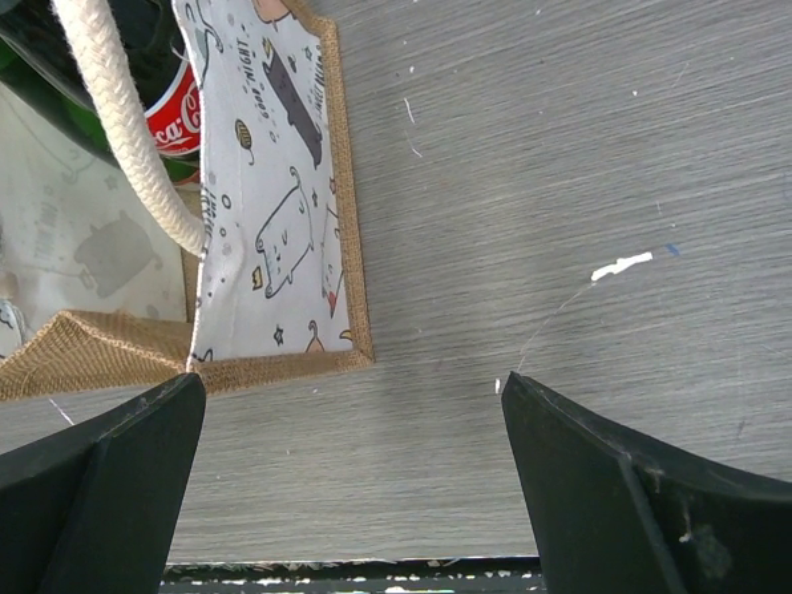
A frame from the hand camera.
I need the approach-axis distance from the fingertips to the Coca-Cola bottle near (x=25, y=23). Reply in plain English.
Ignoring sideways offset, the Coca-Cola bottle near (x=25, y=23) is ahead of the fingertips along the approach axis by 4 inches.
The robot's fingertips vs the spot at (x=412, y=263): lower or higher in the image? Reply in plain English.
The robot's fingertips are lower in the image.
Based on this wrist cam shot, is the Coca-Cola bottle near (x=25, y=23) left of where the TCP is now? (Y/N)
Y
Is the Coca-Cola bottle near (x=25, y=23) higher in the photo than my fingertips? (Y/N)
Y.
